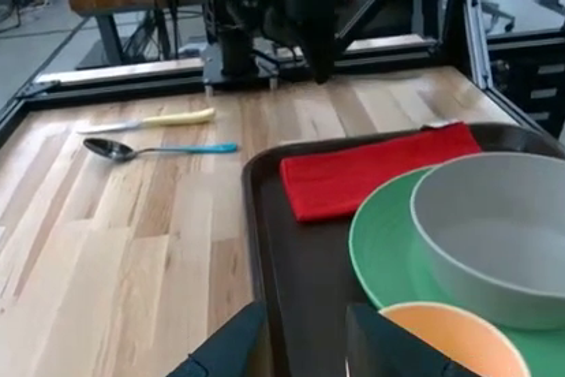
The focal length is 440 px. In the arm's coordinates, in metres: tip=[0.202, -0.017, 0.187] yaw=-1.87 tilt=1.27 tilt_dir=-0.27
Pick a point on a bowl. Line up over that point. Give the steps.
Bowl: at (549, 241)
Spot straight below the gripper: below the picture
Error right in the picture ≈ 0.216 m
Error up in the picture ≈ 0.232 m
Picture right, in the arm's axes = (cos(yaw), sin(yaw)) = (cos(-1.87), sin(-1.87)) = (-0.295, -0.956)
Picture up, in the arm's axes = (-sin(yaw), cos(yaw)) = (0.956, -0.295)
Move = error right × picture right + error up × picture up = 0.216 × (-0.295, -0.956) + 0.232 × (0.956, -0.295) = (0.158, -0.275) m
Goal = tip + move = (0.202, -0.017) + (0.158, -0.275) = (0.360, -0.292) m
Length of the move = √(0.158² + (-0.275)²) = 0.317 m
Lined up already (within 0.02 m)? 0.317 ≥ 0.02, so no
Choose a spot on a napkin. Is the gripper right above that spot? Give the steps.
Napkin: at (330, 179)
Spot straight below the gripper: below the picture
Error right in the picture ≈ 0.042 m
Error up in the picture ≈ 0.372 m
Picture right, in the arm's axes = (cos(yaw), sin(yaw)) = (cos(-1.87), sin(-1.87)) = (-0.295, -0.956)
Picture up, in the arm's axes = (-sin(yaw), cos(yaw)) = (0.956, -0.295)
Move = error right × picture right + error up × picture up = 0.042 × (-0.295, -0.956) + 0.372 × (0.956, -0.295) = (0.343, -0.150) m
Goal = tip + move = (0.202, -0.017) + (0.343, -0.150) = (0.545, -0.167) m
Length of the move = √(0.343² + (-0.150)²) = 0.374 m
Lined up (within 0.02 m)? 0.374 ≥ 0.02, so no
